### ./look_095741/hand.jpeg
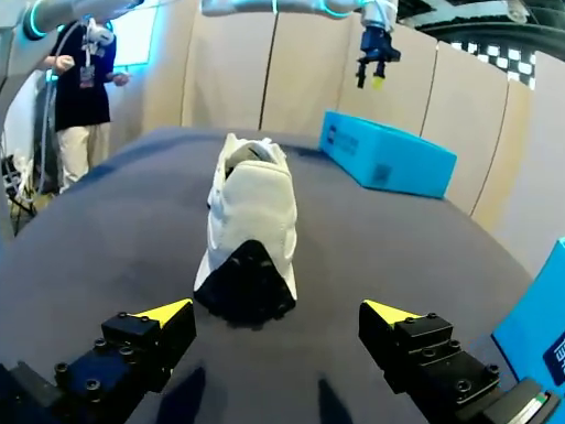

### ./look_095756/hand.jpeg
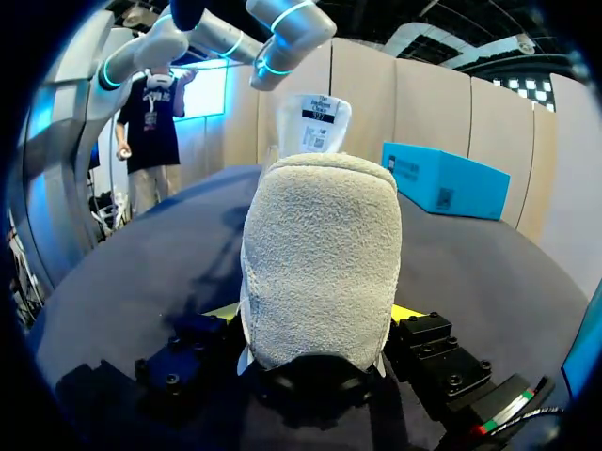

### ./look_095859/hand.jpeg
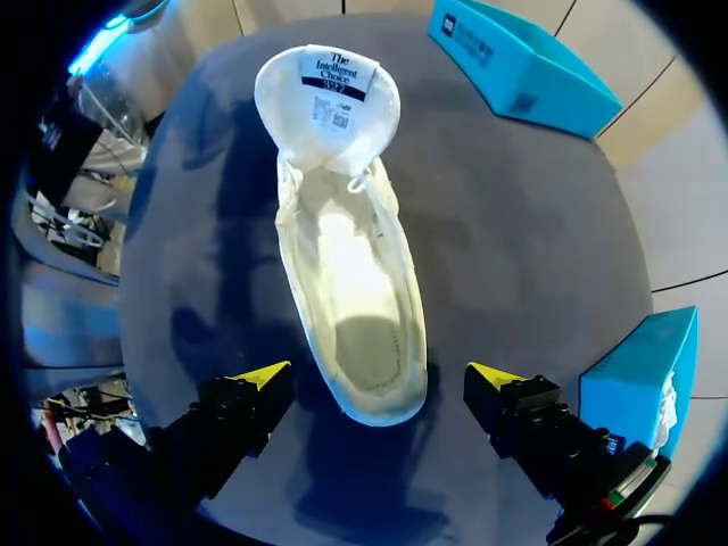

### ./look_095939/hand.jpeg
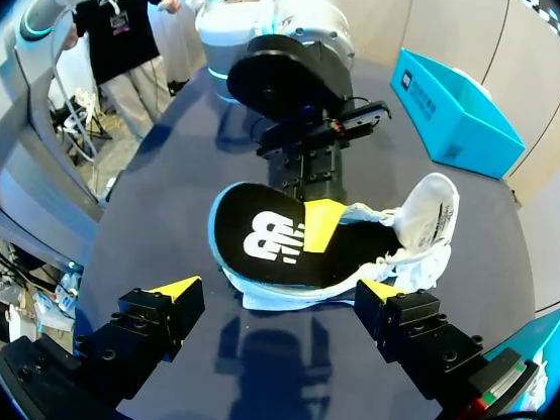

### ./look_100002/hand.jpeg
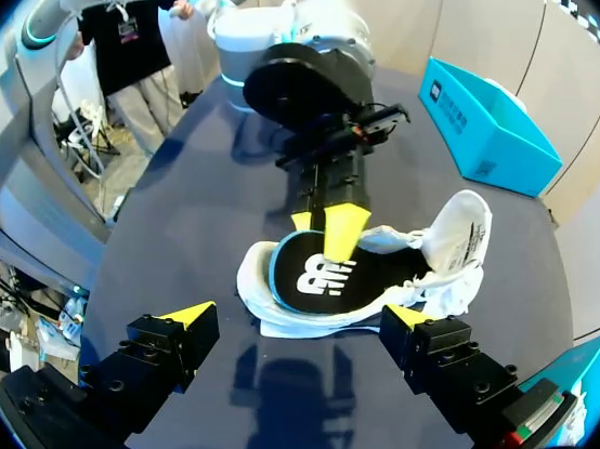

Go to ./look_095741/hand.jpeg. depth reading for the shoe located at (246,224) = 14cm
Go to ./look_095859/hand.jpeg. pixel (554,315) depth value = 23cm
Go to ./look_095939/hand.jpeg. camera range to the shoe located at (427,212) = 15cm
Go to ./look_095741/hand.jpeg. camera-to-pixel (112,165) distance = 43cm
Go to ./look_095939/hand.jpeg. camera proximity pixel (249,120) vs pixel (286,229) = Pixel (286,229)
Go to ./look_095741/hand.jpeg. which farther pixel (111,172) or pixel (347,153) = Pixel (347,153)
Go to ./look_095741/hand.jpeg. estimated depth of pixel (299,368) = 14cm
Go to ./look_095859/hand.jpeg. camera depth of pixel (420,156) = 26cm
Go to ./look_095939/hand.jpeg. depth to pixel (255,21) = 19cm
